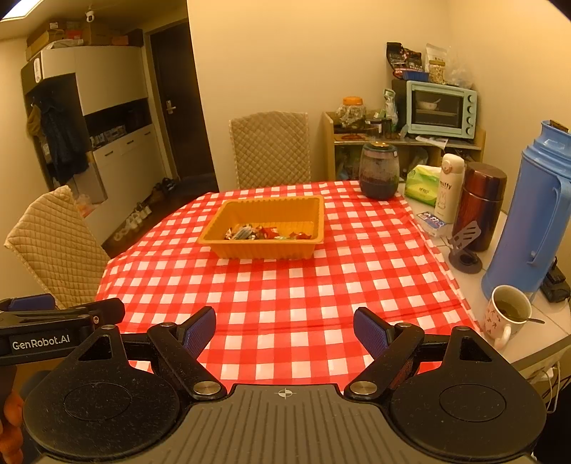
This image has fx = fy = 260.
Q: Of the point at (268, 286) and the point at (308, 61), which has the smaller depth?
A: point at (268, 286)
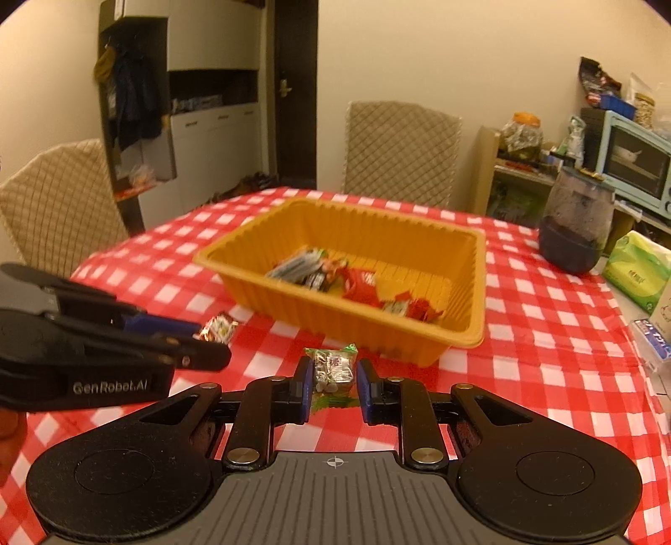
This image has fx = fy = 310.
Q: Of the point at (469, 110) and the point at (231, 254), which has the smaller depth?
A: point at (231, 254)
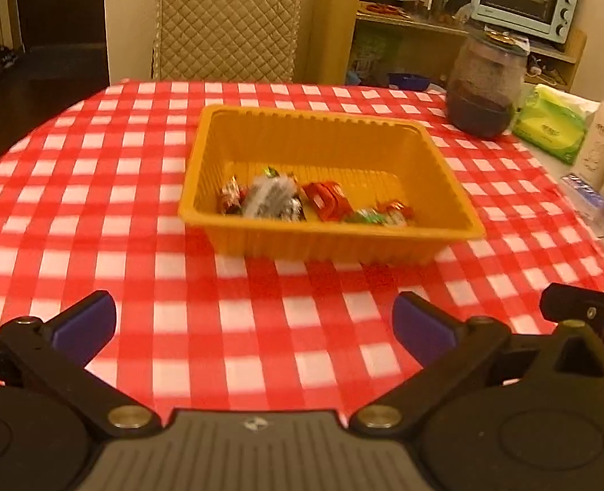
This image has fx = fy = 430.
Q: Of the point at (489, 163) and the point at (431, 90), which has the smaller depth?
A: point at (489, 163)
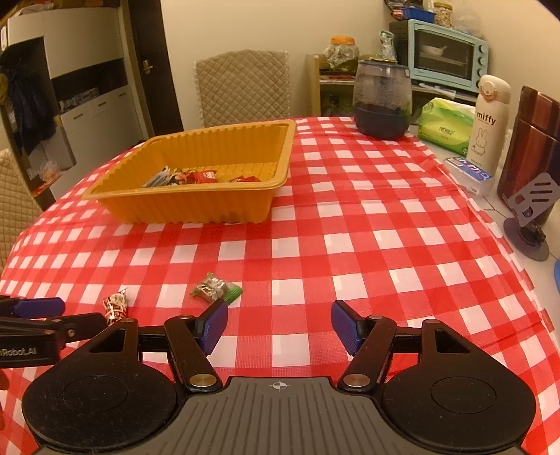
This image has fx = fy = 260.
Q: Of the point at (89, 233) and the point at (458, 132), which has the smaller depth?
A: point at (89, 233)
